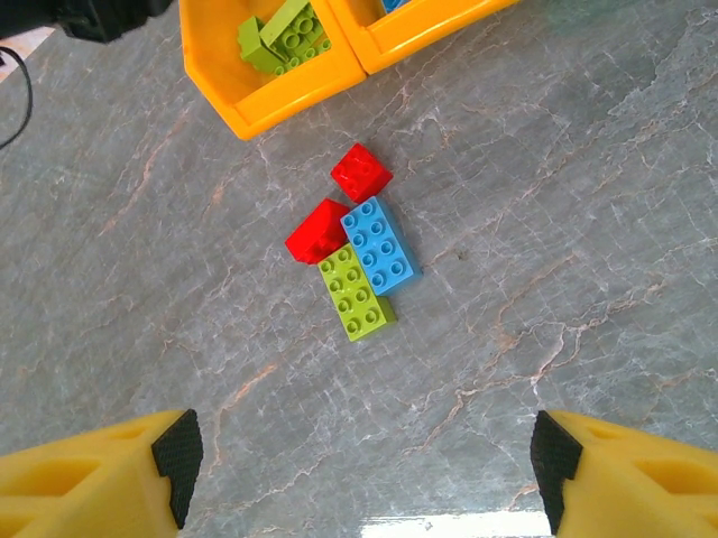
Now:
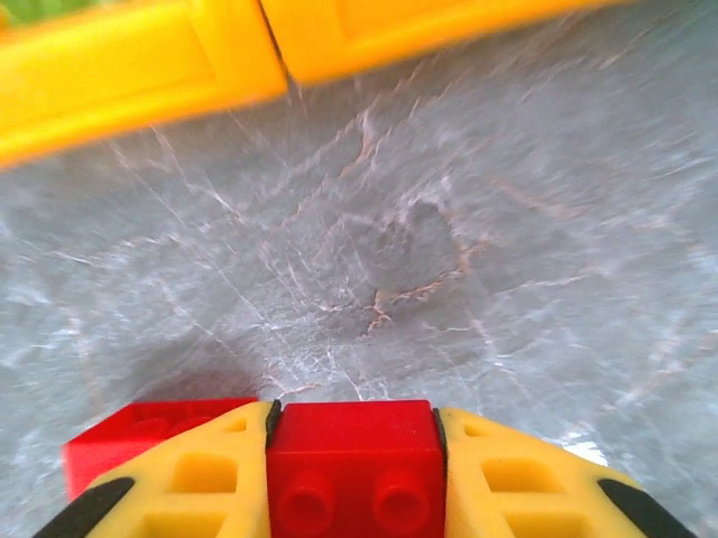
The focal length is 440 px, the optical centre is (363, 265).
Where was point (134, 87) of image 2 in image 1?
[314, 85]
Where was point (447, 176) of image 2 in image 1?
[437, 106]
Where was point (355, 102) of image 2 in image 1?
[399, 84]
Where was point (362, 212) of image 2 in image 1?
[403, 128]
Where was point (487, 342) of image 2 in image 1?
[457, 175]
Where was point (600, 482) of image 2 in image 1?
on the gripper
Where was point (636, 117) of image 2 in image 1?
[520, 63]
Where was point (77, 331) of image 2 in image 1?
[290, 198]
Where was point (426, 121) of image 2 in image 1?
[428, 85]
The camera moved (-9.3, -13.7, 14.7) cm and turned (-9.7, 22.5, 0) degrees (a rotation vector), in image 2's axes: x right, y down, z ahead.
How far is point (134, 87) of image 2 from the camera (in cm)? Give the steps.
Match in image 1: (314, 85)
Lens distortion: small
Without the rotation = (314, 85) rotated by (9.7, -22.5, 0) degrees = (104, -45)
Parallax in y = -45 − 87 = -132 px
Pixels from centre = -45 − 265 = -310 px
Depth = (focal length × move down − pixels from centre × move ahead) ÷ parallax = (440 × (-13.7) − (-310) × 14.7) ÷ (-132) = (-6028 − (-4557)) ÷ (-132) = -1471 ÷ (-132) = 11.1 cm
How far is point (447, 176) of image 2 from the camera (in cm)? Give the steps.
Match in image 1: (437, 106)
Lens distortion: small
Without the rotation = (437, 106) rotated by (9.7, -22.5, 0) degrees = (260, 12)
Parallax in x = 260 − 447 = -187 px
Pixels from centre = 260 − 363 = -103 px
Depth = (focal length × move right − pixels from centre × move ahead) ÷ parallax = (440 × (-9.3) − (-103) × 14.7) ÷ (-187) = (-4092 − (-1514.1)) ÷ (-187) = -2577.9 ÷ (-187) = 13.8 cm
